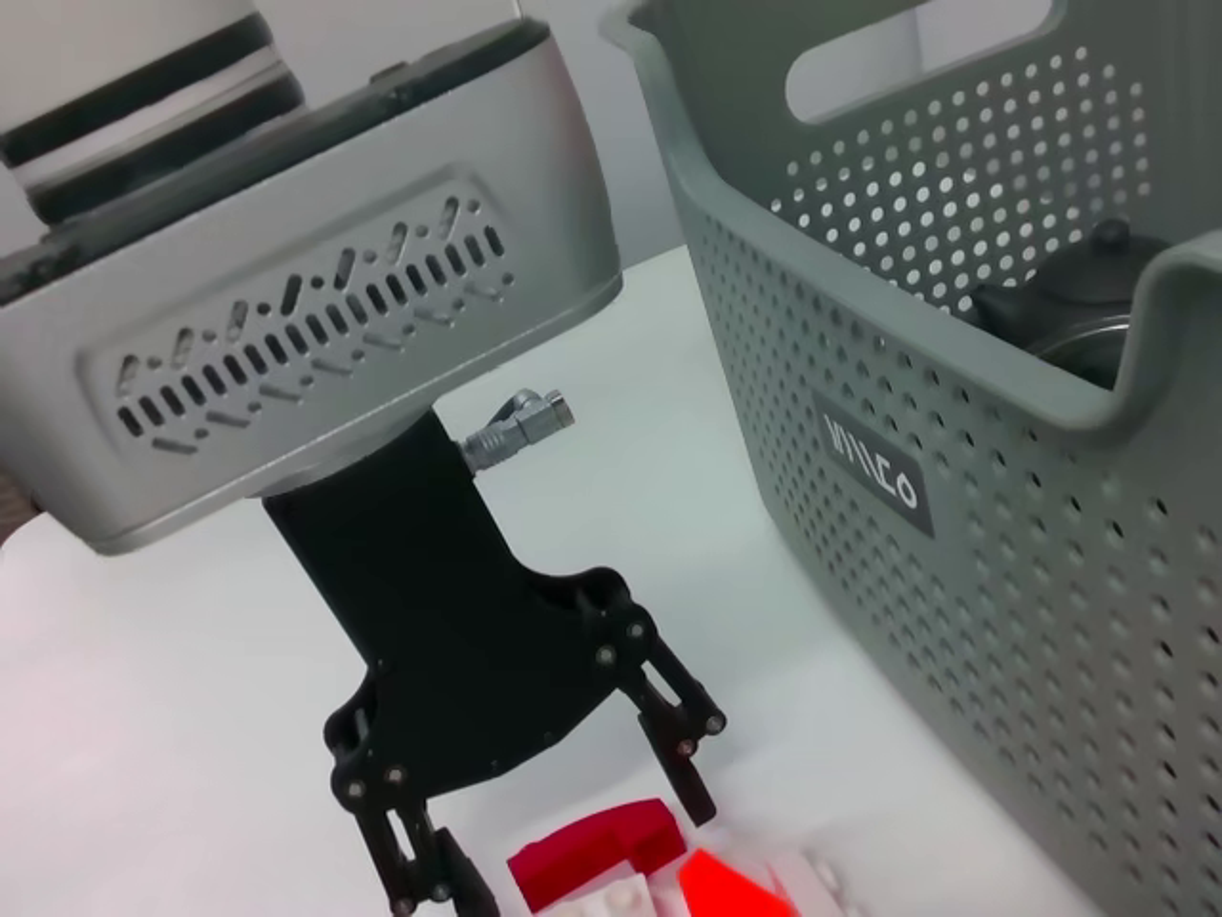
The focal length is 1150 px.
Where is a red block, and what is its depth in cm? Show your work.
Location: (638, 831)
Edge pixels: (515, 881), (676, 825)
Size in pixels = √((676 − 515)² + (881 − 825)²) = 170 px
Real size ≈ 4.7 cm
Depth = focal length × real size / size in pixels = 1150 × 4.7 / 170 = 31.8 cm
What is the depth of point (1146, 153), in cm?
46.2
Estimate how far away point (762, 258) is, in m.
0.305
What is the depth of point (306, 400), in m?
0.199
